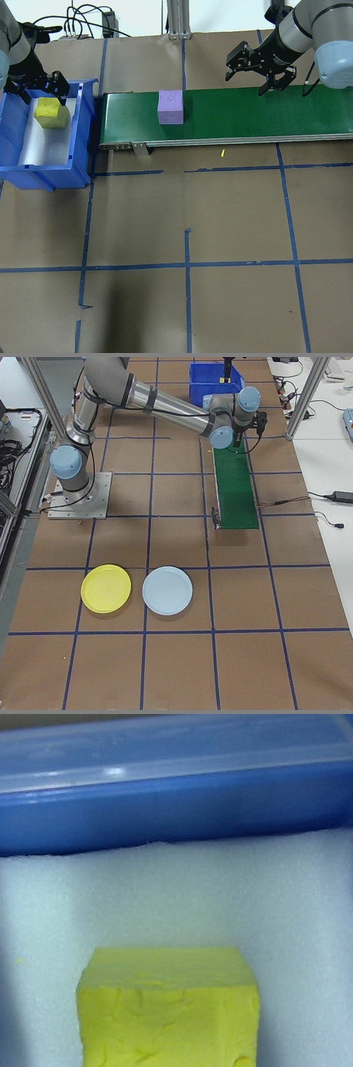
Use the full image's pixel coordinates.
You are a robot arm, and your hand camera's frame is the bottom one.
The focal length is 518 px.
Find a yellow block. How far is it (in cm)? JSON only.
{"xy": [168, 1049], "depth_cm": 17.0}
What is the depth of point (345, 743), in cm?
18.7
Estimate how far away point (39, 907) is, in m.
0.226
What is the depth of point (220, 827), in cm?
22.0
